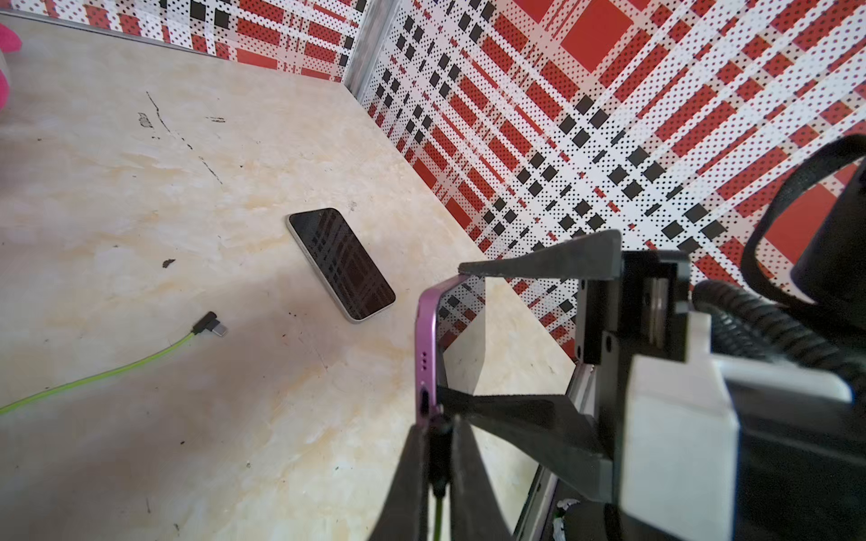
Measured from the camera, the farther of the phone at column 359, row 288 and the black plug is the phone.
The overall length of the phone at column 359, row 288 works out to 15.0 centimeters.
